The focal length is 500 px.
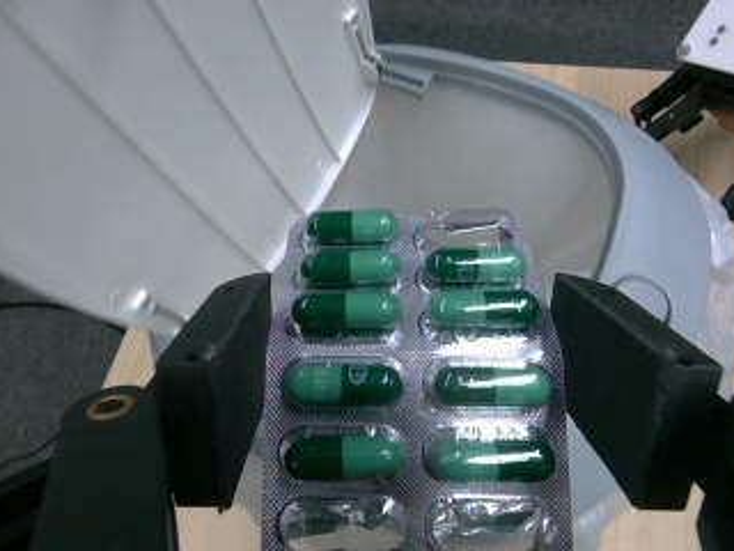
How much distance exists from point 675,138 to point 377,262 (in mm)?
476

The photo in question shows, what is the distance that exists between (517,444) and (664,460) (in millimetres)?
20

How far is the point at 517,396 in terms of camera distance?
3.14 inches

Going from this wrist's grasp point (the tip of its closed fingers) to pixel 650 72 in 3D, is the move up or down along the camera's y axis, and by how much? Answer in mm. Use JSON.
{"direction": "up", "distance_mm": 212}

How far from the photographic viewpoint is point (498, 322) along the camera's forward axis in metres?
0.088

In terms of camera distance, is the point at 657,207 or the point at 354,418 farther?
the point at 657,207

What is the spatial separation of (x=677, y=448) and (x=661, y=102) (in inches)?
15.28

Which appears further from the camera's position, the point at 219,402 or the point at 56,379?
the point at 56,379

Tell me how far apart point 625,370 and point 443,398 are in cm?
2.7

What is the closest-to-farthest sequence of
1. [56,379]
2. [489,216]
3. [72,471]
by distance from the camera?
[72,471], [489,216], [56,379]

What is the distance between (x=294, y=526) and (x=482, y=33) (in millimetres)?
1399

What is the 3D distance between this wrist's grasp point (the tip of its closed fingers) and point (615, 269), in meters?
0.096

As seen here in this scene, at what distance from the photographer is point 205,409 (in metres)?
0.067

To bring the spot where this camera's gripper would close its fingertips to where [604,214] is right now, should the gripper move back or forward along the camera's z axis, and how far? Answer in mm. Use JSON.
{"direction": "forward", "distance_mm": 92}

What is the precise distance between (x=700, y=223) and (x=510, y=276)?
0.422ft

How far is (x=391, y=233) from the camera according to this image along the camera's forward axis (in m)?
0.098

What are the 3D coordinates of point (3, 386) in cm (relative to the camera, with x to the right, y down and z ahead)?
(-98.0, 30.0, 133.1)

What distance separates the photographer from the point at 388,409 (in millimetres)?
81

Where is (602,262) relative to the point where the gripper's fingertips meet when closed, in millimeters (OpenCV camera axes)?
(73, -12, 61)

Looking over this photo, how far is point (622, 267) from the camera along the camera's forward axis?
17.1 cm

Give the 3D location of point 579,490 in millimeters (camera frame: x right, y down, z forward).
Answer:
(65, 66, 153)

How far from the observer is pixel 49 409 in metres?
1.278

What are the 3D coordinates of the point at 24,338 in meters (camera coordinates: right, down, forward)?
(-0.957, 0.176, 1.380)

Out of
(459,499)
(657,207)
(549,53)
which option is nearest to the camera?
(459,499)

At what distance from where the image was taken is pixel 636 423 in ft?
0.231

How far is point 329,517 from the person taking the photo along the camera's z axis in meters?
0.075

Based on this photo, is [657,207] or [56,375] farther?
[56,375]
